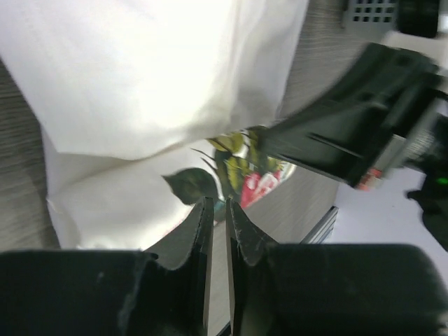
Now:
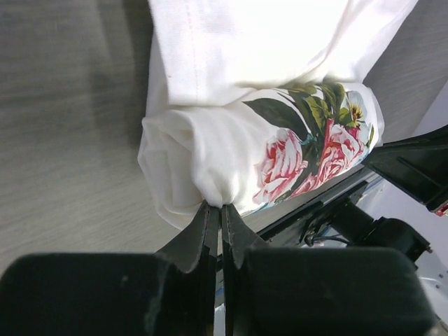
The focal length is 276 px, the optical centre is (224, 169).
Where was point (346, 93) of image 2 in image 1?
hidden
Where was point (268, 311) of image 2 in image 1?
on the gripper
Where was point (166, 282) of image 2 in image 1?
on the gripper
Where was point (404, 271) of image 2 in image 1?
on the gripper
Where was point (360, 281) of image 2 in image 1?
on the gripper
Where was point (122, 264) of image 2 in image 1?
on the gripper
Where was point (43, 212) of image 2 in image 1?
out of view
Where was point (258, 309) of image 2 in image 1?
on the gripper
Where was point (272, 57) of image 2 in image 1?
hidden
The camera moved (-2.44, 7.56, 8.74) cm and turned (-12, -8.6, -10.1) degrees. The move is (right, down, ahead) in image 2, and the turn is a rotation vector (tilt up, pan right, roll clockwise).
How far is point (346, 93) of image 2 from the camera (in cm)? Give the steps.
Same point in image 1: hidden, so can't triangulate
Depth ≈ 23.0 cm
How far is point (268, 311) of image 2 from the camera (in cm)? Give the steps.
Same point in image 1: it moves with the camera, so can't triangulate
Depth ≈ 3.0 cm
